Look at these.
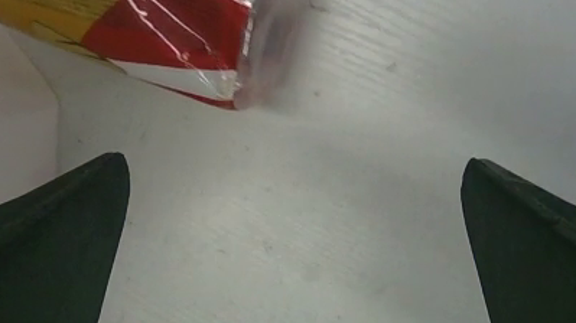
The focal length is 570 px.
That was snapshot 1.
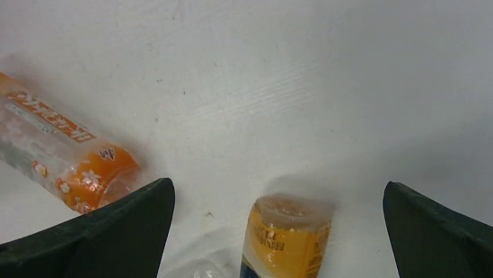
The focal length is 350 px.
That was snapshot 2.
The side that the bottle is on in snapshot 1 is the left.
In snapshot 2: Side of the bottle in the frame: left.
